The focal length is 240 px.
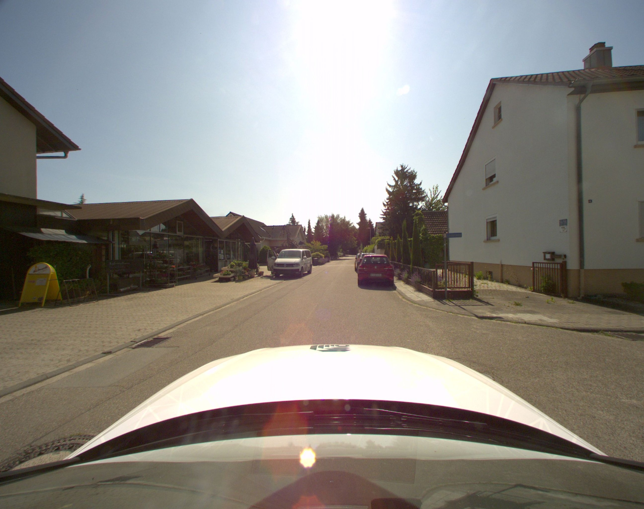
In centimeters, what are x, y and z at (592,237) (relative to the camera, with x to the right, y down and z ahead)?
(828, -48, 749)

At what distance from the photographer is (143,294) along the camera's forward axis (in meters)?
10.0

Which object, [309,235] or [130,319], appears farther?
[309,235]

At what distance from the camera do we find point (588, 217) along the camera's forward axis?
7.51 m

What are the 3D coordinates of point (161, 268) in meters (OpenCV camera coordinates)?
(-7.95, 0.73, 11.61)

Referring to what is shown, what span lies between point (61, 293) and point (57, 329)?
12.2 ft

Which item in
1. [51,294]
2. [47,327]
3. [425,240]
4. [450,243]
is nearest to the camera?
[47,327]

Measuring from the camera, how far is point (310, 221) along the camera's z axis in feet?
183

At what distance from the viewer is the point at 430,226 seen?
22.9 m

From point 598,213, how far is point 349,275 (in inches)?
466

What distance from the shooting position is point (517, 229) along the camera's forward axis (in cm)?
991

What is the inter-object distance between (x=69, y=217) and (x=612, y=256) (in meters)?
20.5

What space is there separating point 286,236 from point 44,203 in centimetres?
3042

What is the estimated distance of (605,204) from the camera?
7.44 m

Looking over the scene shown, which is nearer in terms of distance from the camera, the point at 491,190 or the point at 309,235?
the point at 491,190

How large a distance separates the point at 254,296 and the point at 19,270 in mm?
8863

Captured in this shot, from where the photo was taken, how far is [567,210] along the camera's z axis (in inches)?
300

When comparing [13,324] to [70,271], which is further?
[70,271]

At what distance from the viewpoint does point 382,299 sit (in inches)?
322

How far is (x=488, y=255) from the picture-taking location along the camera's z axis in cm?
1212

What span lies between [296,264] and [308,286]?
4.81m

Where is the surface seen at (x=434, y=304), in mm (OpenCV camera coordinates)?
(3289, 1526, 7315)

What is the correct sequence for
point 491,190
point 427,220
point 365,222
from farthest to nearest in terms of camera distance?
1. point 365,222
2. point 427,220
3. point 491,190
